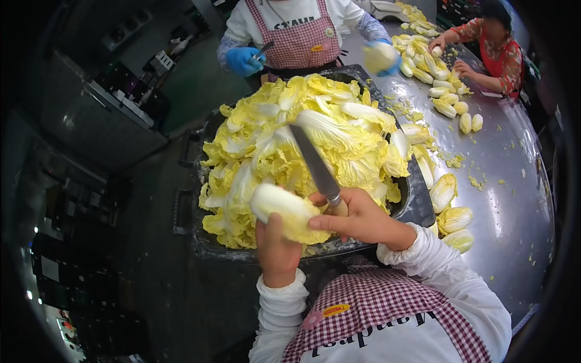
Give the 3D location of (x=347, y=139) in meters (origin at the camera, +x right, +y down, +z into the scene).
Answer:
(0.109, -0.066, 0.299)

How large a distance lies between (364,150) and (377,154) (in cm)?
3.0

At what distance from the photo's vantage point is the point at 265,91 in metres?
0.536

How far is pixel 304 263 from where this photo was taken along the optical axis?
1.201 metres

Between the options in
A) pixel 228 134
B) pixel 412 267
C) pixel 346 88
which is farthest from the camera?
pixel 228 134

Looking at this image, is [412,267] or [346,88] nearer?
[412,267]

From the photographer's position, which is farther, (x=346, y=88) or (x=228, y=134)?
(x=228, y=134)

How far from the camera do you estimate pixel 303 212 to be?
0.242m

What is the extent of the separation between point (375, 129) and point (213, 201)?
482mm

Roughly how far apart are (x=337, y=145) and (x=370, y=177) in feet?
0.282

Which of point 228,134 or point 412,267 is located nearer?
point 412,267

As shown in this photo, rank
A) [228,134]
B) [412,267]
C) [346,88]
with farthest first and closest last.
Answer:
1. [228,134]
2. [346,88]
3. [412,267]

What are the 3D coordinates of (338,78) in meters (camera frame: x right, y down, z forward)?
(0.183, -0.330, 0.534)

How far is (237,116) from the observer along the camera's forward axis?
1.774 ft

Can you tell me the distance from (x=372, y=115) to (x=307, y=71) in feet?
1.203

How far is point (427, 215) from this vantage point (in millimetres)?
301

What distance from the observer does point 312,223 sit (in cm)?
23.2

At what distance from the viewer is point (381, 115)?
37.0 cm

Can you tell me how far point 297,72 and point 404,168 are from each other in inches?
20.40

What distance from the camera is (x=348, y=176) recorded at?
1.010ft

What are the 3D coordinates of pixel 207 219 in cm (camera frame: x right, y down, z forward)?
(-22.0, 11.9, 50.2)

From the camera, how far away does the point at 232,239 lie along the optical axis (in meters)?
0.433

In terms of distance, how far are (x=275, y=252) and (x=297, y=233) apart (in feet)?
0.135
